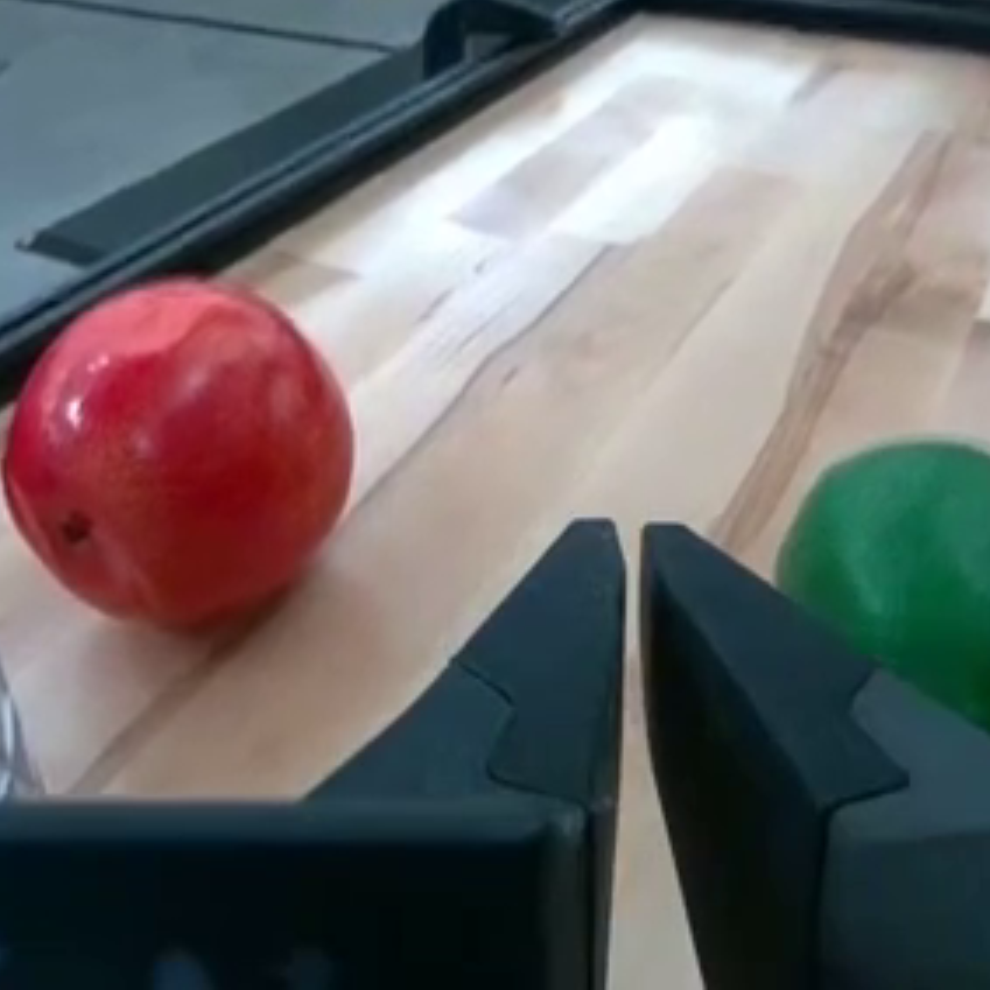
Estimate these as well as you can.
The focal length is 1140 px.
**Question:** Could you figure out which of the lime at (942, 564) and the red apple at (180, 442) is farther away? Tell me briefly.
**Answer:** I'd go with the red apple.

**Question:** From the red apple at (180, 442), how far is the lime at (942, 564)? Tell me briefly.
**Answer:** That's roughly 15.9 centimetres.

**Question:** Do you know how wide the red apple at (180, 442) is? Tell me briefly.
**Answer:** 7.8 centimetres wide.

